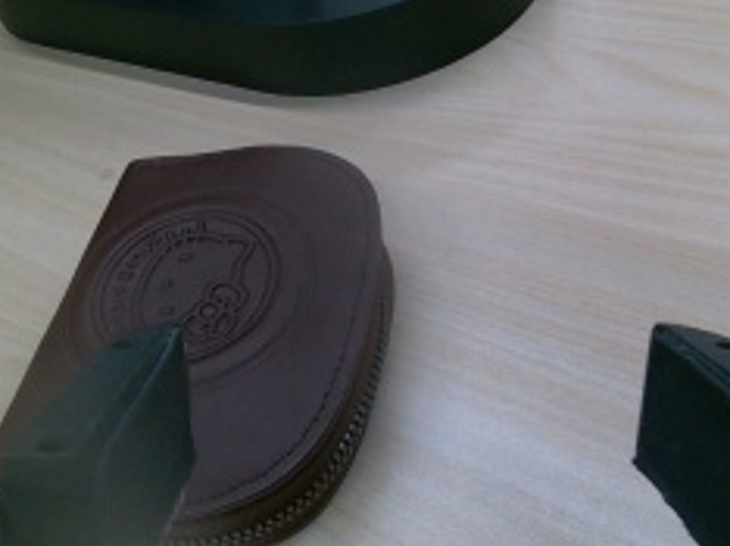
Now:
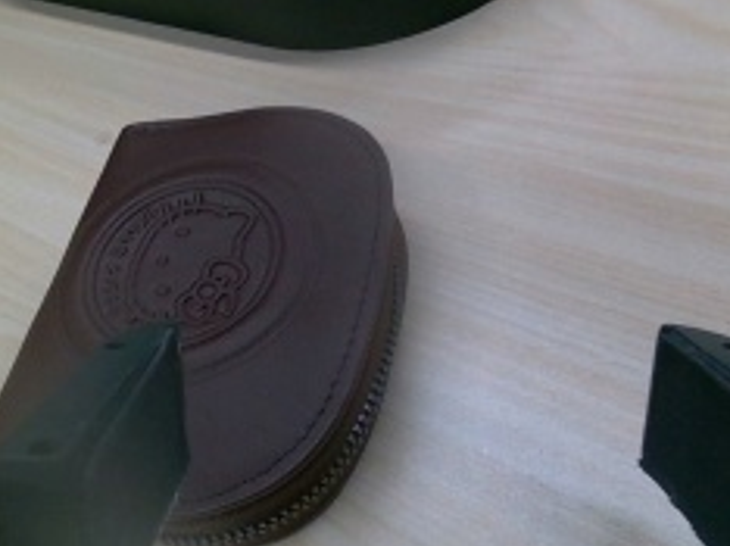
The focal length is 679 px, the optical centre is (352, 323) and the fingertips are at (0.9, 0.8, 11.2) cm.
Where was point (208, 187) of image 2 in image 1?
[209, 217]
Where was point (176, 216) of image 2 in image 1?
[179, 243]
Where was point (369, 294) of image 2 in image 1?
[359, 313]
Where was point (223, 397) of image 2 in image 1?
[223, 407]
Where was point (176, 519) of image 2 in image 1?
[180, 518]
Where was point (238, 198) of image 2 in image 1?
[237, 226]
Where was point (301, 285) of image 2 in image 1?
[296, 305]
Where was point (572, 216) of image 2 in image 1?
[545, 247]
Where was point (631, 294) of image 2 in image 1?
[599, 317]
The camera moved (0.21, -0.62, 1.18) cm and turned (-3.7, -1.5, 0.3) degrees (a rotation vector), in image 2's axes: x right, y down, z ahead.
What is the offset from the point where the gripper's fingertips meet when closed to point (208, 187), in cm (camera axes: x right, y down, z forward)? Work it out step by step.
In image 1: (209, 217)
Lens distortion: small
With the camera's turn undone = (209, 217) rotated by (3.7, 1.5, -0.3) degrees = (225, 173)
Parallax in x = 225 − 208 = 17 px
Pixels from centre = 225 − 352 = -127 px
Depth = (focal length × move right − pixels from centre × move ahead) ÷ parallax = (679 × 0.21 − (-127) × 1.18) ÷ 17 = (142.59 − (-149.86)) ÷ 17 = 292.45 ÷ 17 = 17.2 cm
Right of the camera = (x − centre x) × depth ÷ focal length = (208 − 352) × 17.2 ÷ 679 = -3.6 cm
Down from the camera = (y − centre y) × depth ÷ focal length = (187 − 323) × 17.2 ÷ 679 = -3.4 cm
From the fingertips = (right, down, depth) − fingertips = (-3.6, -3.4, 17.2) − (0.9, 0.8, 11.2) = (-4.5, -4.2, 6.0) cm
Between the fingers? no
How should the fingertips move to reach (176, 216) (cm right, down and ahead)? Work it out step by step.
In image 1: (179, 243)
Lens distortion: small
With the camera's turn undone = (179, 243) rotated by (3.7, 1.5, -0.3) degrees = (196, 200)
Parallax in x = 196 − 176 = 20 px
Pixels from centre = 196 − 352 = -156 px
Depth = (focal length × move right − pixels from centre × move ahead) ÷ parallax = (679 × 0.21 − (-156) × 1.18) ÷ 20 = (142.59 − (-184.08)) ÷ 20 = 326.67 ÷ 20 = 16.3 cm
Right of the camera = (x − centre x) × depth ÷ focal length = (176 − 352) × 16.3 ÷ 679 = -4.2 cm
Down from the camera = (y − centre y) × depth ÷ focal length = (216 − 323) × 16.3 ÷ 679 = -2.6 cm
From the fingertips = (right, down, depth) − fingertips = (-4.2, -2.6, 16.3) − (0.9, 0.8, 11.2) = (-5.1, -3.4, 5.1) cm
Between the fingers? no
